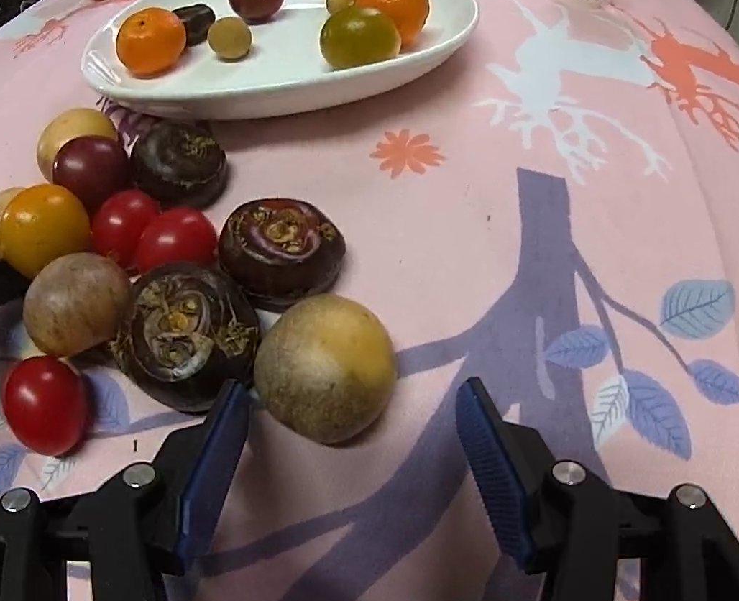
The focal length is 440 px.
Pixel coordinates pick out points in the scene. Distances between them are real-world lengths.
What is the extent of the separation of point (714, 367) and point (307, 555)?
0.515ft

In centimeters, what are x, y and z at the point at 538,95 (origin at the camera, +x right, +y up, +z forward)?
(9.7, 11.5, 22.0)

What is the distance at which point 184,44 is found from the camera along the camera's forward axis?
22.3cm

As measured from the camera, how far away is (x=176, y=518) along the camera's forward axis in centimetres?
6.6

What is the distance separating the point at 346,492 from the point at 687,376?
127mm

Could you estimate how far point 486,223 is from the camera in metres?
0.169

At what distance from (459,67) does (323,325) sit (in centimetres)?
19.8

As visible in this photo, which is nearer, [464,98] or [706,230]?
[706,230]

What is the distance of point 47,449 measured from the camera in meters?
0.107

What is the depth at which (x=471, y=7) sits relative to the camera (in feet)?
0.725

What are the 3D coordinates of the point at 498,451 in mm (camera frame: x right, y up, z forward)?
(26, -30, 82)

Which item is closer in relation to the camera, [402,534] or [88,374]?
[402,534]

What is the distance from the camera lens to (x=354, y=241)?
165 millimetres

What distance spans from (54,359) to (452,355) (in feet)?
0.430

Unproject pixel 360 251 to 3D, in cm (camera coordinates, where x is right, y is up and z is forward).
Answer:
(-0.3, 1.8, 16.2)

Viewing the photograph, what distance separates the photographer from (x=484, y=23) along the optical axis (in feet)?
0.889

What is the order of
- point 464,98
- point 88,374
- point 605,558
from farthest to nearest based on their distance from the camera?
point 464,98
point 88,374
point 605,558

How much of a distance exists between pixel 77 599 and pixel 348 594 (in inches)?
3.40

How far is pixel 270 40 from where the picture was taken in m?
0.247

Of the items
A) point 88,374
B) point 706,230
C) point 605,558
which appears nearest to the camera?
point 605,558

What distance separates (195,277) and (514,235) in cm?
11.8

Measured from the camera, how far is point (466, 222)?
0.170m

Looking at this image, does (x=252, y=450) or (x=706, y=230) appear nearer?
(x=252, y=450)
